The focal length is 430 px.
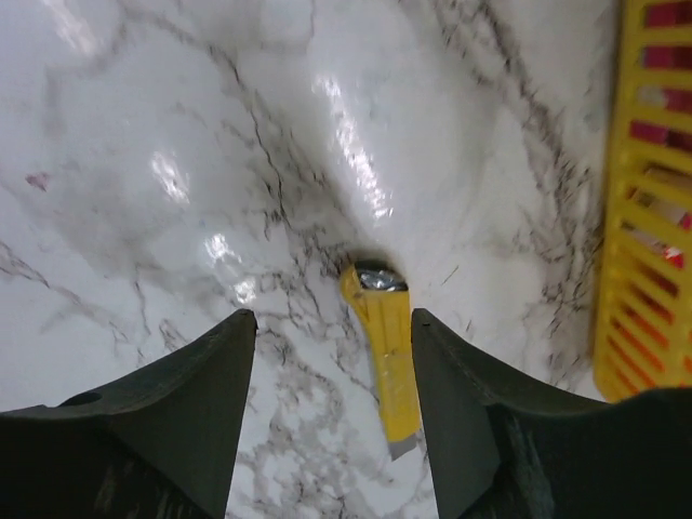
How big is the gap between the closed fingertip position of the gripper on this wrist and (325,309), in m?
0.072

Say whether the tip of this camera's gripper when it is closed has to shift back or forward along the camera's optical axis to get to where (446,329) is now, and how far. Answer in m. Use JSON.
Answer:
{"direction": "back", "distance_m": 0.027}

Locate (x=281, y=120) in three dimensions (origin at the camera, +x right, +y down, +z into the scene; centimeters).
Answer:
(-2.8, -5.9, 17.7)

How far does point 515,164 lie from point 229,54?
138 millimetres

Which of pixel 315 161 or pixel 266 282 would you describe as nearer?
pixel 315 161

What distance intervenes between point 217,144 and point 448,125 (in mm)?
101

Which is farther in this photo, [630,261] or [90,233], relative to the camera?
[630,261]

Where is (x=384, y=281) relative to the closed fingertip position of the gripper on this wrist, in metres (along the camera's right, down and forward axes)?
(0.023, -0.010, 0.055)

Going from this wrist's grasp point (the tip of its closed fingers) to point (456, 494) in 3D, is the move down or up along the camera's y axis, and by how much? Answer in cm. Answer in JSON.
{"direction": "down", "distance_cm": 2.8}

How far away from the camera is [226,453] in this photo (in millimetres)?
113

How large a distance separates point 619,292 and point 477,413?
19.2cm

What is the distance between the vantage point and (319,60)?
17.0cm

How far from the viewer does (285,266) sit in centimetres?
20.6

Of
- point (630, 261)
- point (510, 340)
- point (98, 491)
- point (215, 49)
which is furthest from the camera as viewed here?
point (510, 340)

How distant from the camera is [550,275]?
0.782 feet

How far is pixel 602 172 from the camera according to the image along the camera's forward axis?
0.707 feet

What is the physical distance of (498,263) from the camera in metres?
0.228

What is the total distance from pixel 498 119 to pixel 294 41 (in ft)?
0.318

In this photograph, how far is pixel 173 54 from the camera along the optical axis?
160 mm

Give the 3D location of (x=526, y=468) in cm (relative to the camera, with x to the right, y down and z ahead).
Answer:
(2.4, 2.7, 5.6)

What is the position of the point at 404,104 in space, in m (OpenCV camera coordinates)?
(0.024, -0.068, 0.183)

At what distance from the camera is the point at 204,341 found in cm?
11.2

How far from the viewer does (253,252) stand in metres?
0.200

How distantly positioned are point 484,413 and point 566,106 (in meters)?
0.180

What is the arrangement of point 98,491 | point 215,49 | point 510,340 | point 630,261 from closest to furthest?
point 98,491 → point 215,49 → point 630,261 → point 510,340

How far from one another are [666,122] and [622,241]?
2.50 inches
